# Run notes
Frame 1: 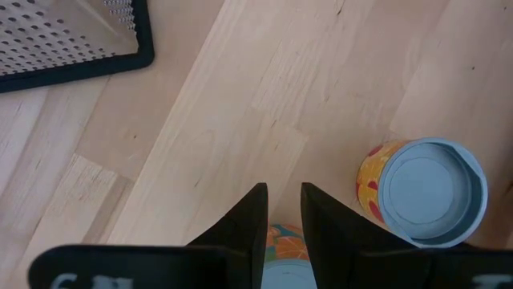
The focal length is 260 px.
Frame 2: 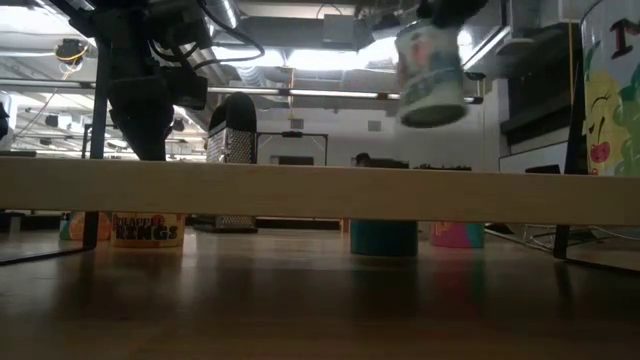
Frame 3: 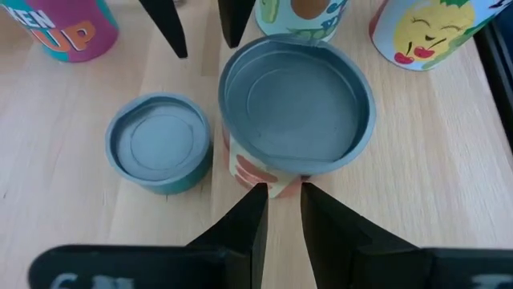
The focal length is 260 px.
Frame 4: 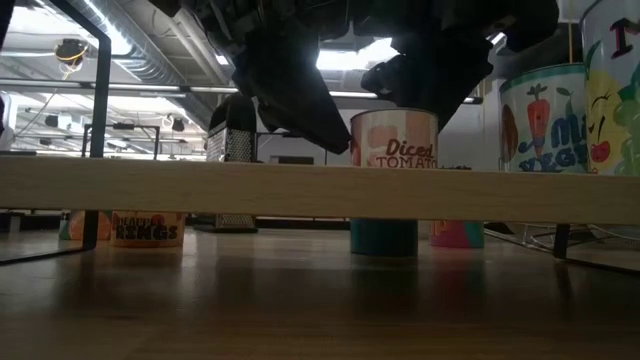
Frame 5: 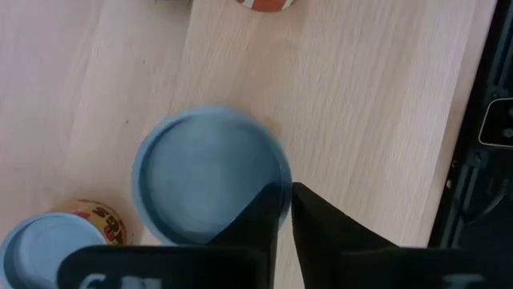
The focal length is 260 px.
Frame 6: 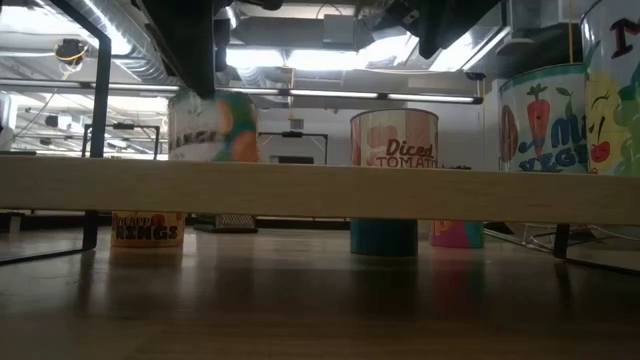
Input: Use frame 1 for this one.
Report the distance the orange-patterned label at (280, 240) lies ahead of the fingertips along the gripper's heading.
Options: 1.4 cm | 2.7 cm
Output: 2.7 cm
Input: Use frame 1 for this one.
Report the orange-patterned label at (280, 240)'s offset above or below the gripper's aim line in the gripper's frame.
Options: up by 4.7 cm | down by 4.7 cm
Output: down by 4.7 cm
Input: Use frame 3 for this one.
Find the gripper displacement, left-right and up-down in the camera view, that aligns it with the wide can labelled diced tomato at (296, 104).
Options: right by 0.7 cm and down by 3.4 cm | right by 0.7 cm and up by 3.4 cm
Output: right by 0.7 cm and up by 3.4 cm
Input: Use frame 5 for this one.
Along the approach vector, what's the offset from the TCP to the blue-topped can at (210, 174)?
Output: 0.6 cm
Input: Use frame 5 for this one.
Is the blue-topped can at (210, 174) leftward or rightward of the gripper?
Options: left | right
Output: left
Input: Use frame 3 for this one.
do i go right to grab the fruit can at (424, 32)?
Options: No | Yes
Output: Yes
